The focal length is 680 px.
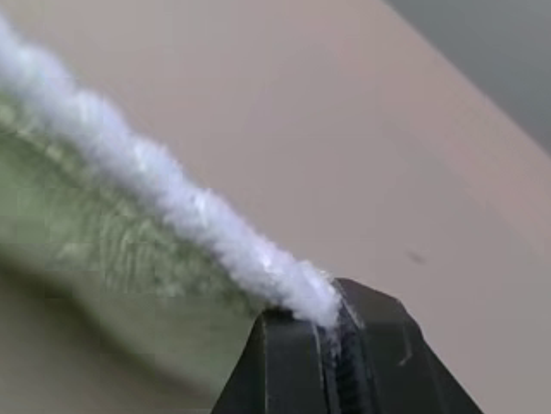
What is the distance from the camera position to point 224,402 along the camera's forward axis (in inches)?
2.75

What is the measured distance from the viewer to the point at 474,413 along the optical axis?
68 mm

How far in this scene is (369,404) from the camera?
6.7 cm

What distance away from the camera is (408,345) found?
74 mm
